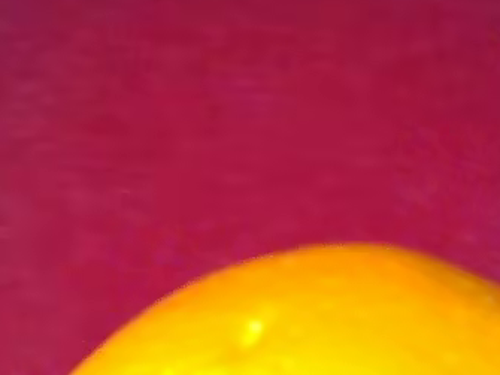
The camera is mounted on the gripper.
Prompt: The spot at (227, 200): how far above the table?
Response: Its height is 0.0 cm.

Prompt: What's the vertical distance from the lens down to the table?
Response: It's 23.3 cm up.

